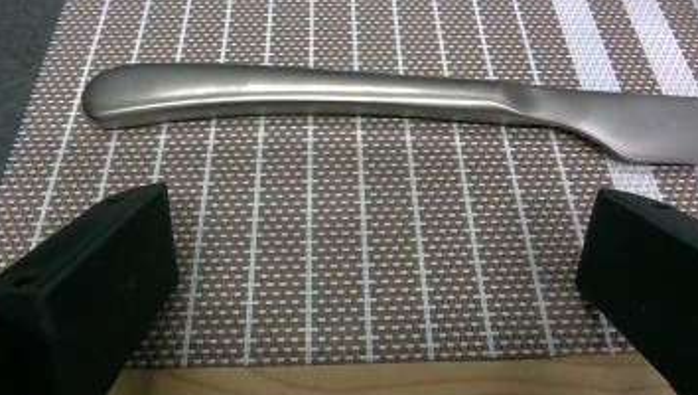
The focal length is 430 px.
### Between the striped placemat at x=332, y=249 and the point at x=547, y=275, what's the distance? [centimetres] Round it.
5 centimetres

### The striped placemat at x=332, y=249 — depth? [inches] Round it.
4 inches

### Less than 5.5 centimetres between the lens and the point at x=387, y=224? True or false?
false

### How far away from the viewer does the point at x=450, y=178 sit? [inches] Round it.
4 inches

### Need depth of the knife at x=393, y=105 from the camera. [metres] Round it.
0.11 metres

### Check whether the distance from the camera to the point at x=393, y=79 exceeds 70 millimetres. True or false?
true

